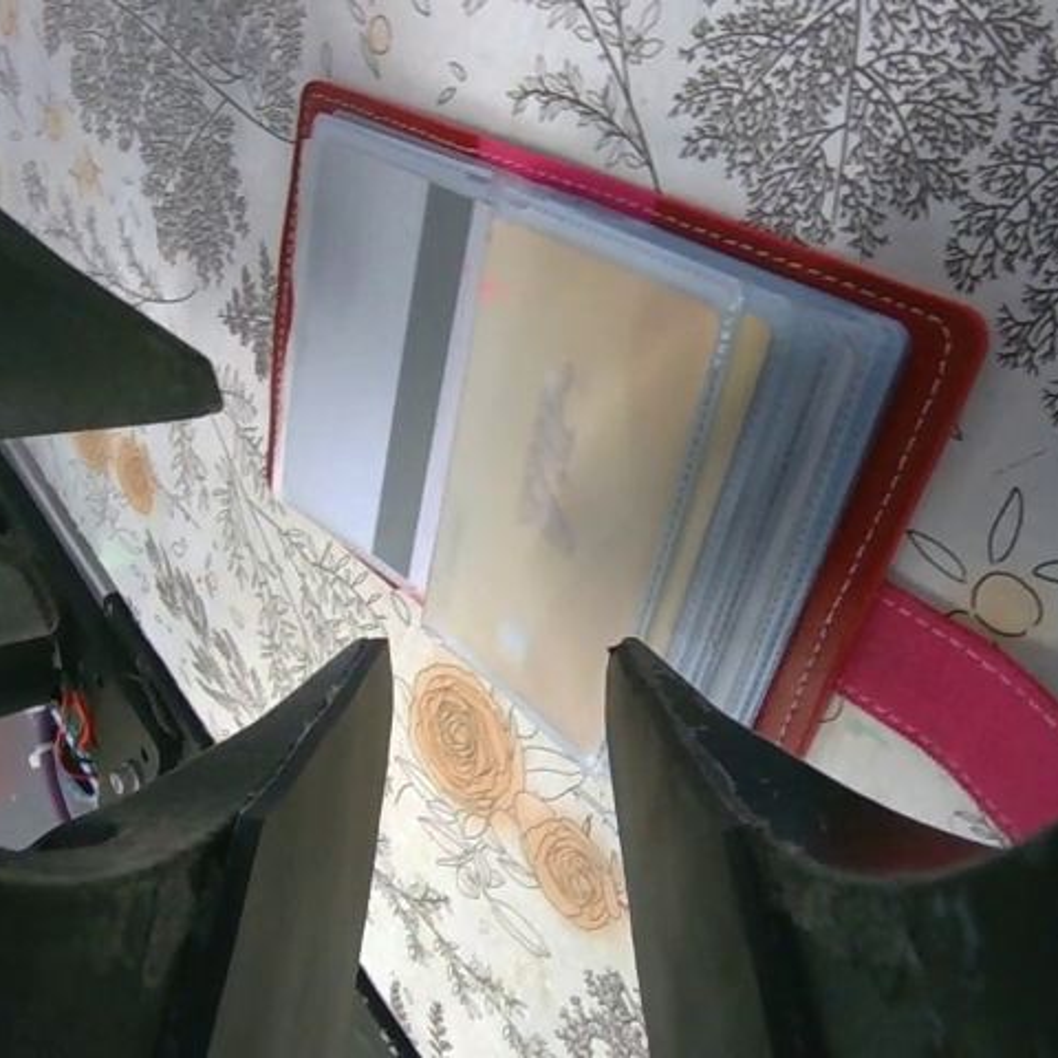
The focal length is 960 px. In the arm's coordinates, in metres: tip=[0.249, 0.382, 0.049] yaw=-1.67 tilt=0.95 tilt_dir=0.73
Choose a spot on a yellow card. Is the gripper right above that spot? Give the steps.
Yellow card: at (591, 340)
Spot straight below the gripper: (611, 611)
Gap right in the image ≈ -0.006 m
Gap up in the image ≈ 0.046 m
Image right, in the arm's axes = (cos(yaw), sin(yaw)) = (cos(-1.67), sin(-1.67)) = (-0.099, -0.995)
Image up, in the arm's axes = (-sin(yaw), cos(yaw)) = (0.995, -0.099)
Move = gap right × image right + gap up × image up = -0.006 × (-0.099, -0.995) + 0.046 × (0.995, -0.099) = (0.046, 0.001) m
New position = tip + move = (0.249, 0.382) + (0.046, 0.001) = (0.295, 0.383) m
Distance to move = √(0.046² + 0.001²) = 0.046 m
Lined up (within 0.02 m)? 0.046 ≥ 0.02, so no
